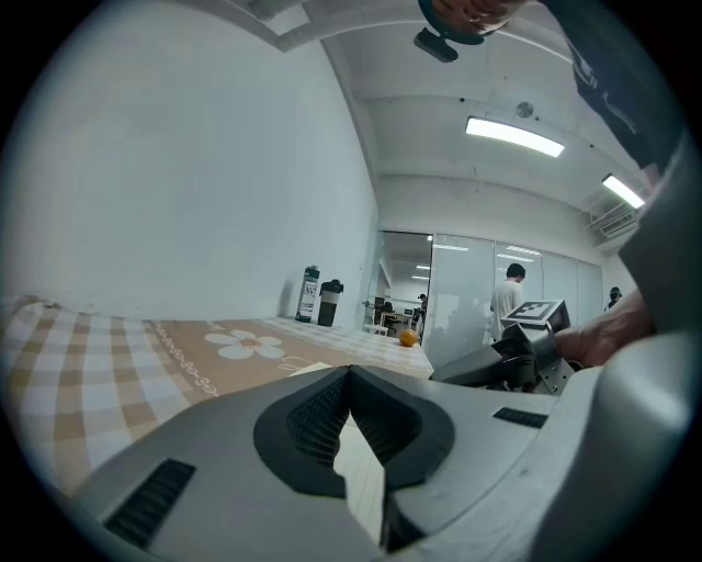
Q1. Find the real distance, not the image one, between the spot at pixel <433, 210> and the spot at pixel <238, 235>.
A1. around 3.12 m

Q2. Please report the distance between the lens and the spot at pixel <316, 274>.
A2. around 0.76 m

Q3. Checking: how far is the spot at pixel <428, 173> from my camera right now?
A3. around 2.60 m

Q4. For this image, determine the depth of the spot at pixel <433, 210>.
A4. around 2.69 m

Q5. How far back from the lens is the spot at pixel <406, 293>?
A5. around 4.03 m

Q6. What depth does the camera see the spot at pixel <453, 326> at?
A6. around 2.53 m

